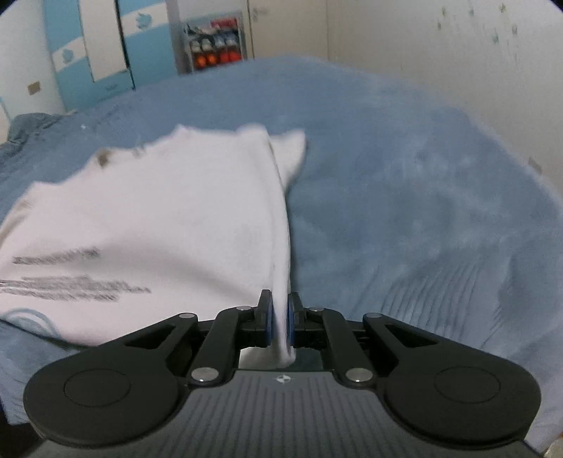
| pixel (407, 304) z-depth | 166 millimetres |
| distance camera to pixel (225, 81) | 666 millimetres |
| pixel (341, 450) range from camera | 39 millimetres |
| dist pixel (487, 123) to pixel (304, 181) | 1247 millimetres |
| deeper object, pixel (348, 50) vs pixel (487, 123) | pixel (348, 50) |
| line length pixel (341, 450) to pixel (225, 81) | 827 millimetres |
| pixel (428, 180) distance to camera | 236 millimetres |
